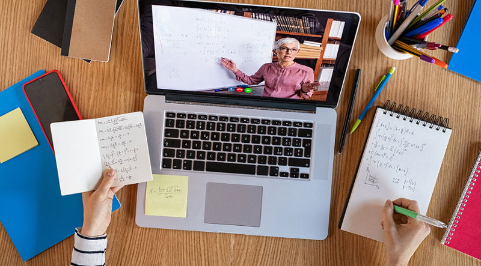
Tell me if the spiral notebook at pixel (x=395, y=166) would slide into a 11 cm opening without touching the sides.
no
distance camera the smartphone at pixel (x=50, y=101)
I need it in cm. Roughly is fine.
64 cm
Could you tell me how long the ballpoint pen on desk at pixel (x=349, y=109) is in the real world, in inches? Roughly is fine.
6 in
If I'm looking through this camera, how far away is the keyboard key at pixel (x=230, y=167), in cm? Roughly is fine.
62 cm
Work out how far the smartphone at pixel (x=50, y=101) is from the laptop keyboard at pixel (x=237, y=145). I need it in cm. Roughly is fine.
36 cm
